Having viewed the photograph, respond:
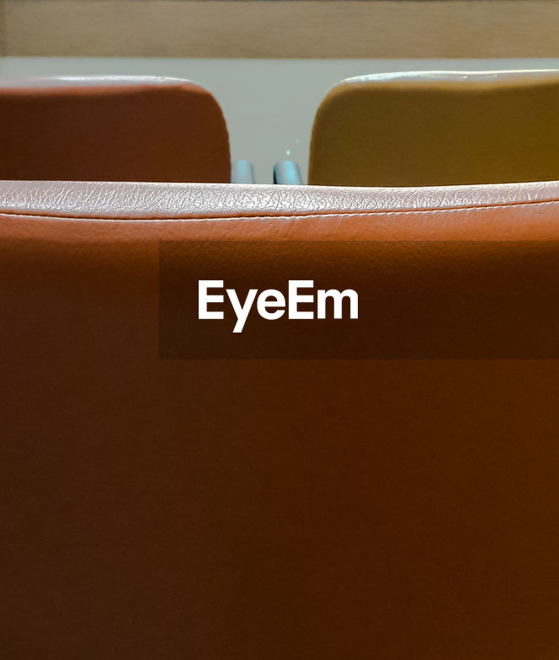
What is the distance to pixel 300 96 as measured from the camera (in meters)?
3.40

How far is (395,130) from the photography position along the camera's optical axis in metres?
1.70

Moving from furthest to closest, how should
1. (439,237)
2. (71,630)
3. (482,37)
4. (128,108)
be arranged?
(482,37), (128,108), (71,630), (439,237)

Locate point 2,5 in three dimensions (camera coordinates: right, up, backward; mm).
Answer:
(-967, 1135, -3336)

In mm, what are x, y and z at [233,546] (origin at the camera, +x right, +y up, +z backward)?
(-20, -96, -431)

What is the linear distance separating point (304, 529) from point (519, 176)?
146cm

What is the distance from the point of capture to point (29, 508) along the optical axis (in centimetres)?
43

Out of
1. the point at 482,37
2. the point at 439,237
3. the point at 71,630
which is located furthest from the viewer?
the point at 482,37

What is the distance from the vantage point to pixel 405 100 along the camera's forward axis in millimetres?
1674

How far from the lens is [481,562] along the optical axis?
44 centimetres

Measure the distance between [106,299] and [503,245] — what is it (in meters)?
0.16

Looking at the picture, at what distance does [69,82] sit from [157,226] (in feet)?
4.46

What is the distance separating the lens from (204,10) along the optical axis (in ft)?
10.9

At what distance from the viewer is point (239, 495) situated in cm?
42

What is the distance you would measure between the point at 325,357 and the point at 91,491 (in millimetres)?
121

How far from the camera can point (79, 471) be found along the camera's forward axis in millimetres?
420

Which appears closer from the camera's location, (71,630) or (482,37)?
(71,630)

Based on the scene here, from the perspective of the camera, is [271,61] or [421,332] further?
[271,61]

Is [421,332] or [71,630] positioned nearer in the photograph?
[421,332]

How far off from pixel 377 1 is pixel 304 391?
3138 mm

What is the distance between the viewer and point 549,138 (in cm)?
174

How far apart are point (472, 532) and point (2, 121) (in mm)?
1421

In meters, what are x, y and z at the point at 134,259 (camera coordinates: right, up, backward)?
(-0.06, 0.03, -0.38)
